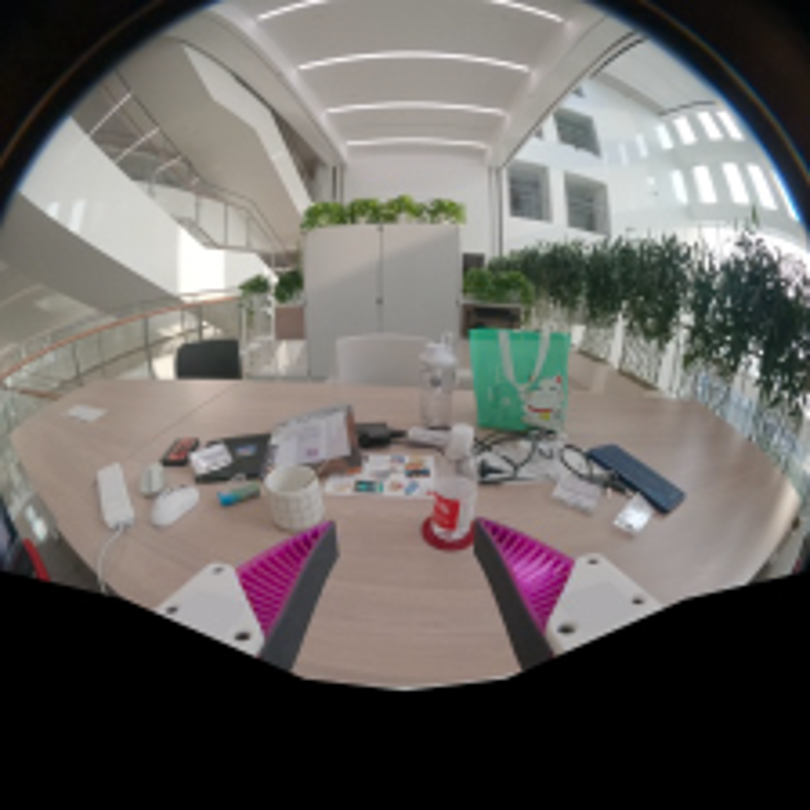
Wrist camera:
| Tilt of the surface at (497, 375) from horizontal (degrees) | 88 |
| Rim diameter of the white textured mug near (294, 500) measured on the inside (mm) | 74 |
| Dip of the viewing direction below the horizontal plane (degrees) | 22 |
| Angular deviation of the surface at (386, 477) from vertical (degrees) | 86 |
